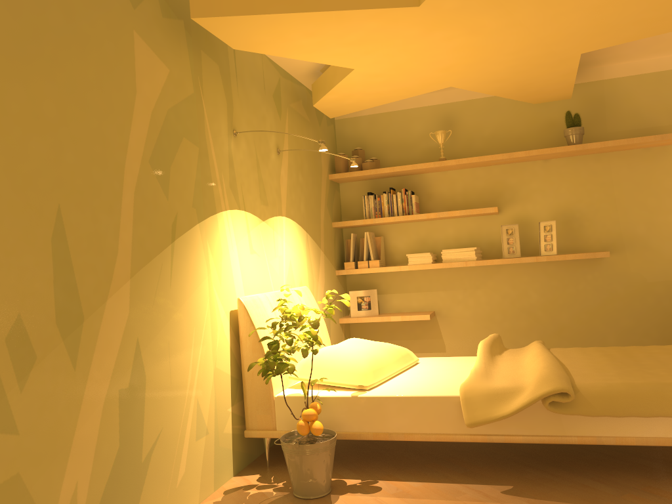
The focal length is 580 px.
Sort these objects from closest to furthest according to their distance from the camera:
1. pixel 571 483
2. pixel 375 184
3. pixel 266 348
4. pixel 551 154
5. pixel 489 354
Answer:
1. pixel 571 483
2. pixel 266 348
3. pixel 489 354
4. pixel 551 154
5. pixel 375 184

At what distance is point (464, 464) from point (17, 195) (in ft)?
7.49

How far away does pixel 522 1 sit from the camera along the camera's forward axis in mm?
2637

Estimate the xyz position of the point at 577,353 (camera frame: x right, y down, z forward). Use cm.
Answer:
(136, 57, 329)

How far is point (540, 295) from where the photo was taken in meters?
4.64

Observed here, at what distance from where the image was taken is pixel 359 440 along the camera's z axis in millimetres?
3364

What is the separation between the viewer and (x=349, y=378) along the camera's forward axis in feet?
9.71

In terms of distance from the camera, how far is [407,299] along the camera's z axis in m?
4.95

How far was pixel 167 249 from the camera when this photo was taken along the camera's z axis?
8.25 ft

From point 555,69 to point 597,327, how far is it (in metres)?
2.04

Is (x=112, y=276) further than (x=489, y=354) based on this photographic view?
No

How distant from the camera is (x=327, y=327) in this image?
452cm

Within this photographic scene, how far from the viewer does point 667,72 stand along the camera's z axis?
14.3 ft

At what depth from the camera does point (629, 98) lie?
4.45 meters

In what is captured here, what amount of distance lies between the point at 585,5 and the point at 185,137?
77.9 inches

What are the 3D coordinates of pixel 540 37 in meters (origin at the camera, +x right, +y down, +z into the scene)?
(1.09, -1.14, 3.10)

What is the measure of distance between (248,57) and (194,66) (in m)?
0.69

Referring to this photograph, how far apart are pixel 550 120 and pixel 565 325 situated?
64.1 inches

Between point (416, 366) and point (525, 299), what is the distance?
5.33ft

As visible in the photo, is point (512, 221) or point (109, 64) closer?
point (109, 64)

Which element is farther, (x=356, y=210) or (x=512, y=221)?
(x=356, y=210)

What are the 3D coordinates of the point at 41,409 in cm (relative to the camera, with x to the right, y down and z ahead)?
(-91, 49, 180)

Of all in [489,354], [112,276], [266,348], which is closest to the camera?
[112,276]
